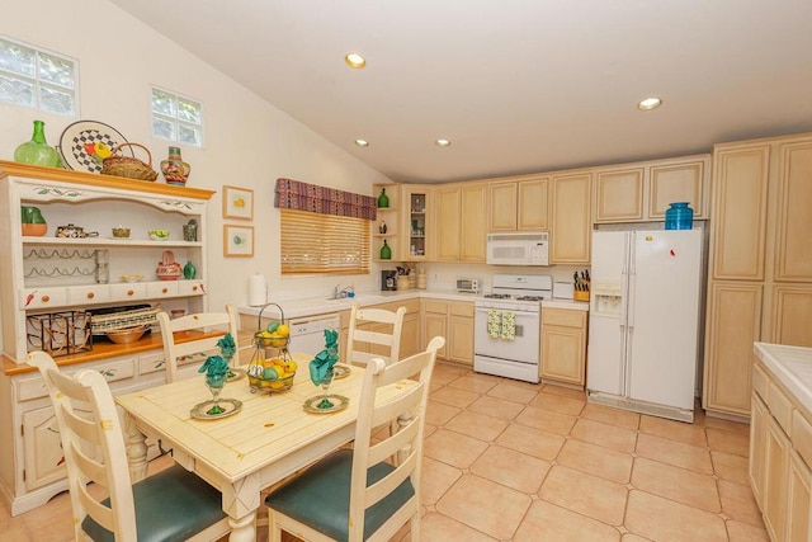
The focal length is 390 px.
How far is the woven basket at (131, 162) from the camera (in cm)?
247.5
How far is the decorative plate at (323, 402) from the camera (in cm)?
156.2
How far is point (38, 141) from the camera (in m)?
2.19
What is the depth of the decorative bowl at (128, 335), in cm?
252.3
